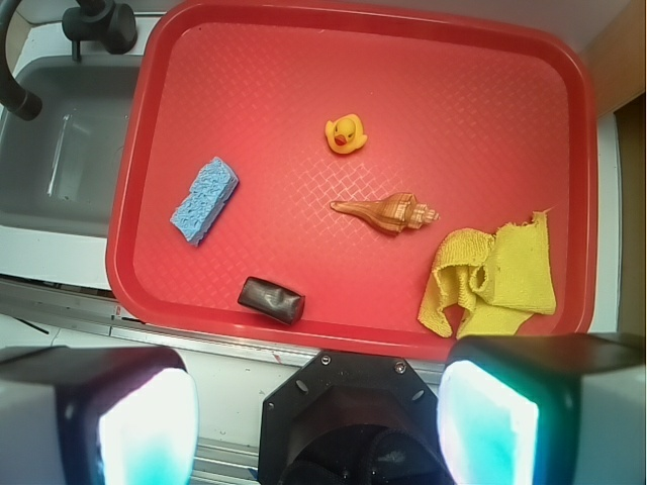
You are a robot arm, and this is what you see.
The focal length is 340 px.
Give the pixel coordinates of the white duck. The camera can't see the white duck from here.
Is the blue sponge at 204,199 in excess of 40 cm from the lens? No
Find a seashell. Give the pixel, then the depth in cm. 388,212, 26.2 cm
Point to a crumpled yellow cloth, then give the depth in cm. 493,278, 25.1 cm
